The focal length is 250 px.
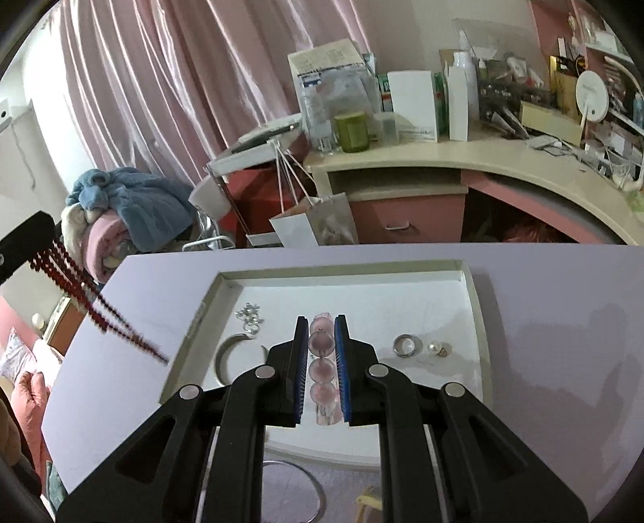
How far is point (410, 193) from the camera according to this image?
57.4cm

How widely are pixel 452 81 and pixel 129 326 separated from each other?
844mm

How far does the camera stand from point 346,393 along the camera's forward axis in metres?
0.072

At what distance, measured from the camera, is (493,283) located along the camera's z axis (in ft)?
0.719

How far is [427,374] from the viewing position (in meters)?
0.180

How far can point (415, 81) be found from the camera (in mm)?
434

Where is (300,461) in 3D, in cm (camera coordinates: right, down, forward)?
(-1.7, 16.2, 15.3)

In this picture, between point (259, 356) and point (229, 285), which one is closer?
point (259, 356)

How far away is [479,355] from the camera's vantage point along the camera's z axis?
16.3 centimetres

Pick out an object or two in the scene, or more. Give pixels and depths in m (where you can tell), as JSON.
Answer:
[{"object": "bangle", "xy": [225, 358]}, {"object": "tray", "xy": [442, 305], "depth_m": 0.221}, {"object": "earring", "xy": [438, 348], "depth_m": 0.188}, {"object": "ring", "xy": [407, 345]}]

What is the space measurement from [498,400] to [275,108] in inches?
37.98

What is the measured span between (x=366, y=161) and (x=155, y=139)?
1042mm

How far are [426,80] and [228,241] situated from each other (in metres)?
0.756

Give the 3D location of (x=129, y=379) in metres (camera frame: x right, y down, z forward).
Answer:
(-0.277, 0.170, 0.246)

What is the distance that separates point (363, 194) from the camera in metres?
0.599

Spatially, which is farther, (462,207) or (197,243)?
(197,243)

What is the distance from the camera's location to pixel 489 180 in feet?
1.483

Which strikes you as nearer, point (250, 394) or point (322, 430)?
point (250, 394)
